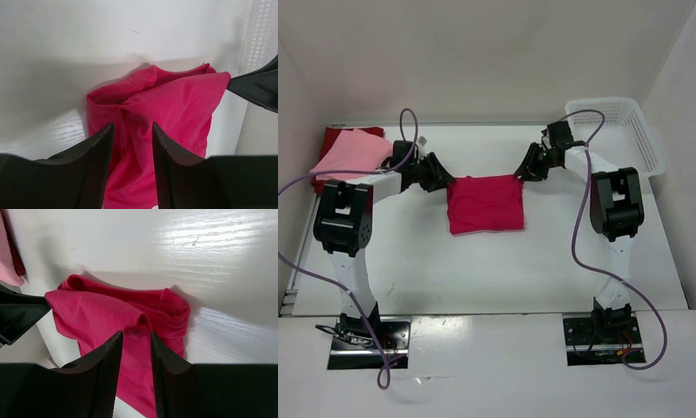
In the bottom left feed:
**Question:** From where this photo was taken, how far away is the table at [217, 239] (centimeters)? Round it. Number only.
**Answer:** 12

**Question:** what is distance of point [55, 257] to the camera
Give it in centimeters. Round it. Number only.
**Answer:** 31

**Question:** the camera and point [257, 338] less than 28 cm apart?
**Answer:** Yes.

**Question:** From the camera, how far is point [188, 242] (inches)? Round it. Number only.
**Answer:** 5

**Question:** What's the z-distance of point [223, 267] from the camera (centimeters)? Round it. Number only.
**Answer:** 13

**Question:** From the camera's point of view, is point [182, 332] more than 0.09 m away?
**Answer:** Yes.

